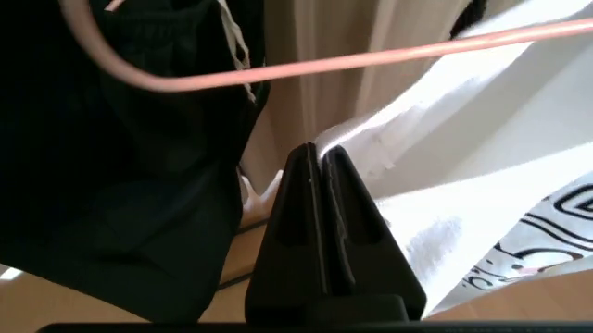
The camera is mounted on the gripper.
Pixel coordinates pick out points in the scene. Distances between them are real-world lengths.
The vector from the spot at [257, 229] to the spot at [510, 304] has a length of 90.4 centimetres.
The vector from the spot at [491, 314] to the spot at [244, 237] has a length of 89.0 centimetres.
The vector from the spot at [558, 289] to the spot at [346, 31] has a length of 111.7 centimetres.
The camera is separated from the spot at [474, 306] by 99.9 centimetres.
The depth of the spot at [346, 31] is 61.9 centimetres.
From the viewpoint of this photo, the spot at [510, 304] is 99.0 centimetres away.
